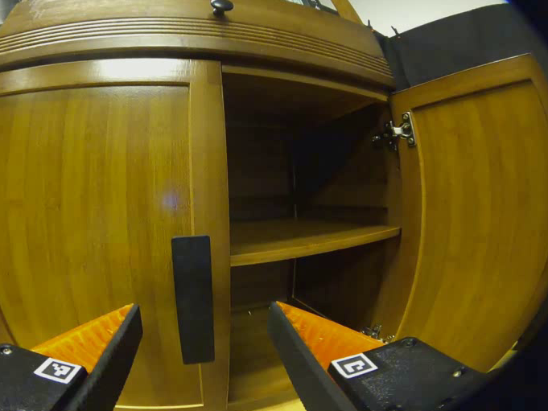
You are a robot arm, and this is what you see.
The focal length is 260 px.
point (398, 223) camera depth	35.7 cm
depth at point (17, 257)	13.4 cm
nearest pick (point (335, 84), point (194, 37))	point (194, 37)
depth of point (255, 274)	63.6 cm
